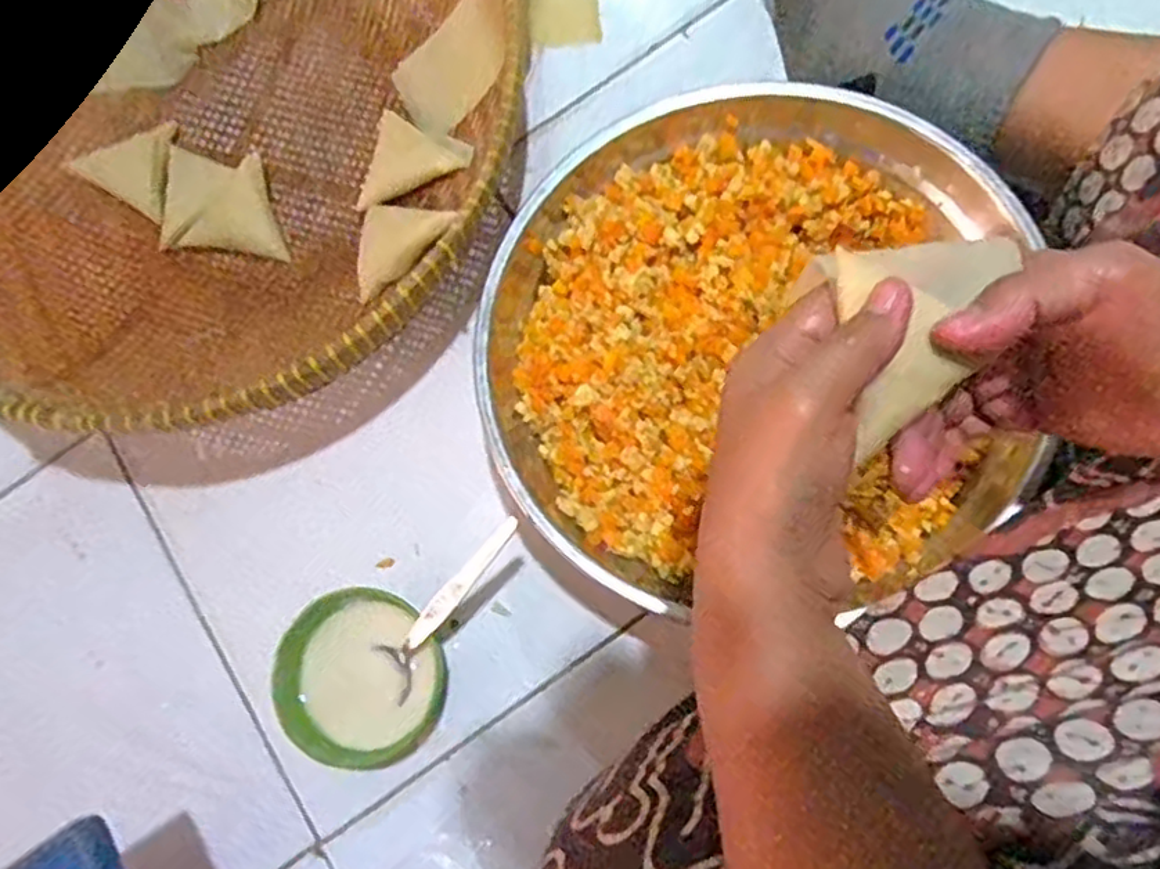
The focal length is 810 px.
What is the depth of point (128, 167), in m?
0.56
